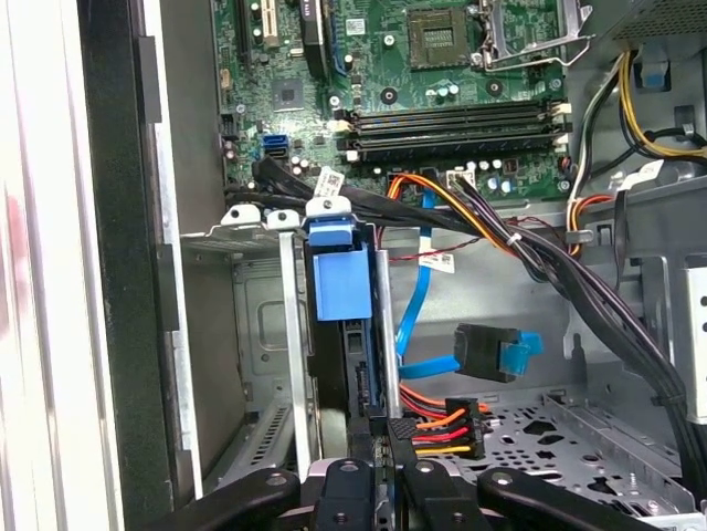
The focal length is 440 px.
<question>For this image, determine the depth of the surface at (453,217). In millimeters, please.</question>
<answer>260 millimeters.</answer>
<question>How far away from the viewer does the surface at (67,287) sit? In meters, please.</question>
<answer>0.33 meters.</answer>
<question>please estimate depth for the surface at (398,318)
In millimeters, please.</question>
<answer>326 millimeters.</answer>
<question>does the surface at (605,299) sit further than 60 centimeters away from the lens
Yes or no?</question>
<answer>No.</answer>
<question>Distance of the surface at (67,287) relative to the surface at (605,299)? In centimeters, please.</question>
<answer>36 centimeters.</answer>
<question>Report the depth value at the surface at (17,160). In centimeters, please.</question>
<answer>33 centimeters.</answer>
